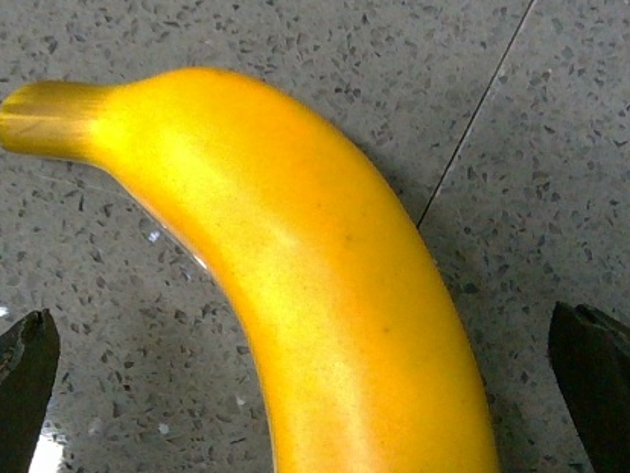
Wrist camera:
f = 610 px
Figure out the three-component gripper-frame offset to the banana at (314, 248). right 0.5 centimetres, up 0.9 centimetres, forward 0.8 centimetres
